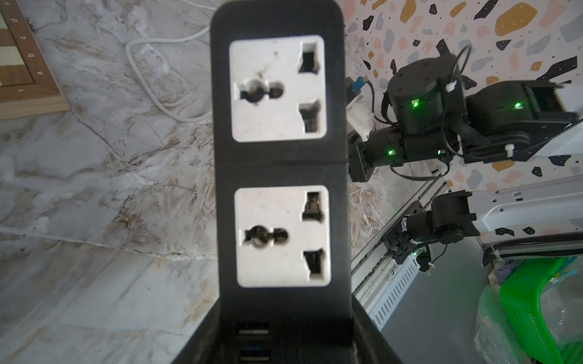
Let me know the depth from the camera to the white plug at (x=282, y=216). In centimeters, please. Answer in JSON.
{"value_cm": 6.6}
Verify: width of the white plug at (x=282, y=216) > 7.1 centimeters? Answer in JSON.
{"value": false}
